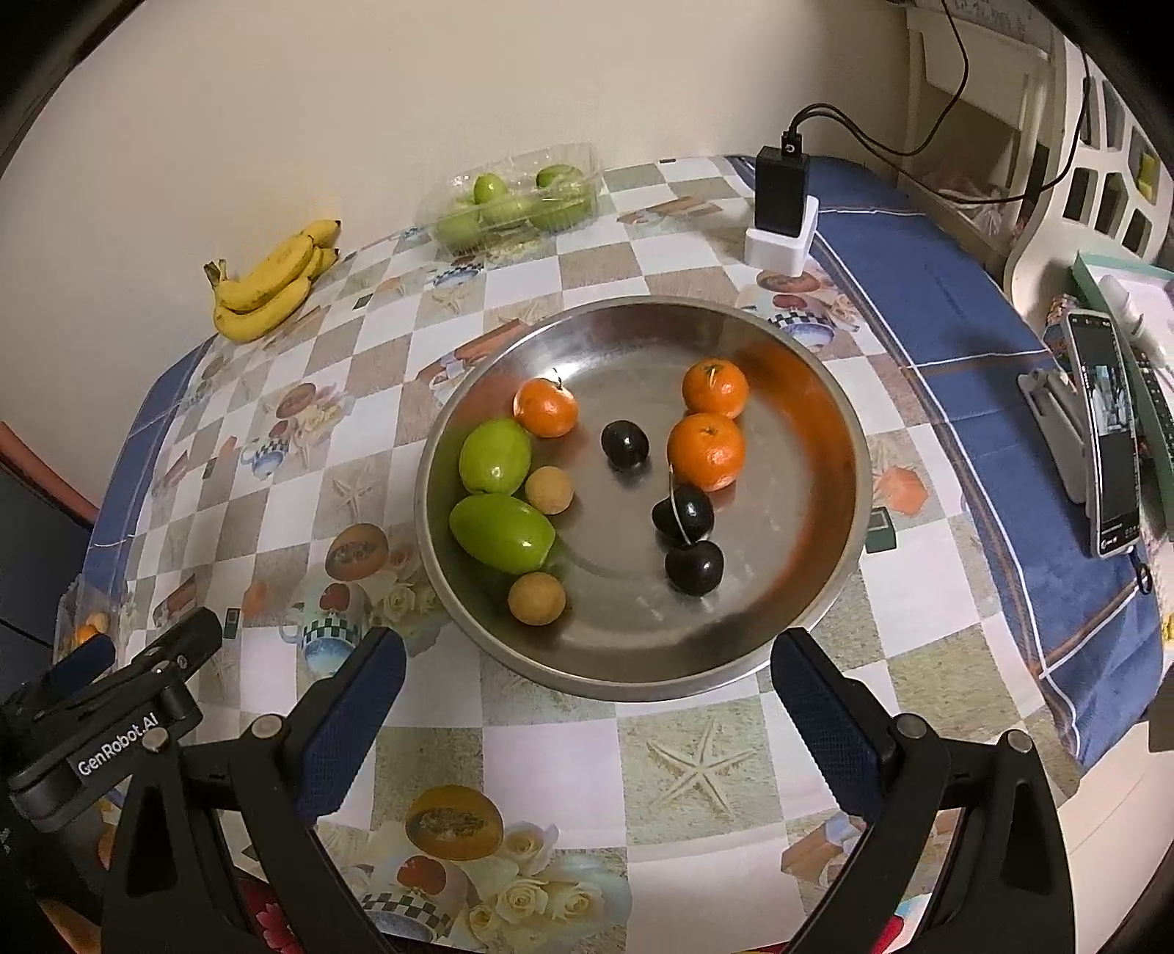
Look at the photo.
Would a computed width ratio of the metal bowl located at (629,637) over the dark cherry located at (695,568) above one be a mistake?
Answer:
no
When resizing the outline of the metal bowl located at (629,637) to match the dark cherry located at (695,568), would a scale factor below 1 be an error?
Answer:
no
